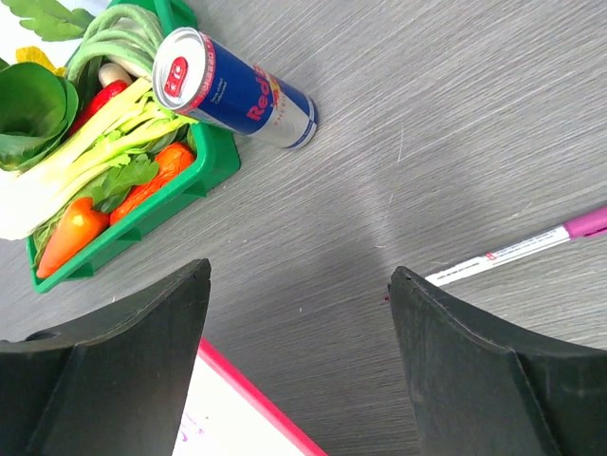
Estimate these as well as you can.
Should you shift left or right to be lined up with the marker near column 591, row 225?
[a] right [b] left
a
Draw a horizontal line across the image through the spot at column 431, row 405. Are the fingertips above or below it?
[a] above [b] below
a
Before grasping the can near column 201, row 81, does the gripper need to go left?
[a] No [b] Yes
b
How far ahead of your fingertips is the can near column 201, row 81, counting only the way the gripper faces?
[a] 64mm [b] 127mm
b
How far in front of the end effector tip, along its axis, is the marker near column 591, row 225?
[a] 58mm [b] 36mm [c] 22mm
a
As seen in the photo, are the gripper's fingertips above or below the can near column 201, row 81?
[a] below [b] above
a
